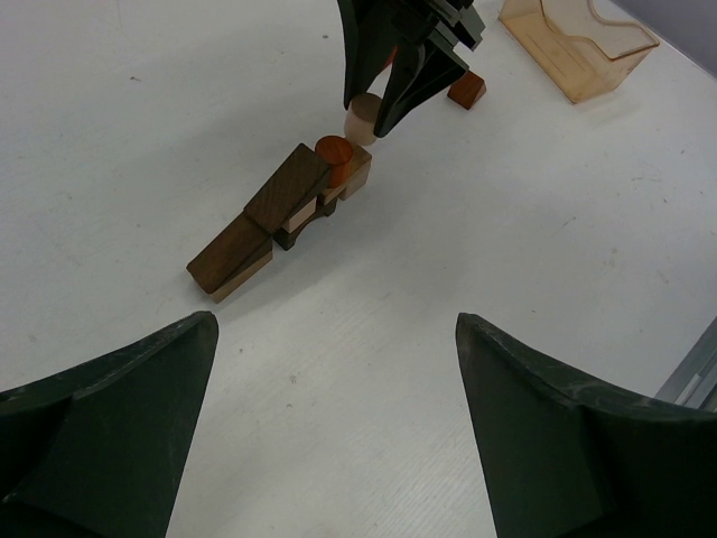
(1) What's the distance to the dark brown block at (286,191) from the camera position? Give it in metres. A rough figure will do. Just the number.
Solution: 0.31
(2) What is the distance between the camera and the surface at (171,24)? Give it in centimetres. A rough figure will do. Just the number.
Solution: 46
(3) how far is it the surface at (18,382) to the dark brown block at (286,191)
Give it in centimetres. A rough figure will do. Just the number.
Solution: 23
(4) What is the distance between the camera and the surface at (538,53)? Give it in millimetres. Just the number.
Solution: 516
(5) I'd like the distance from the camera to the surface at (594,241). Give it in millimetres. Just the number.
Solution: 427
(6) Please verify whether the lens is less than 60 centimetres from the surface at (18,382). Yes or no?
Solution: yes
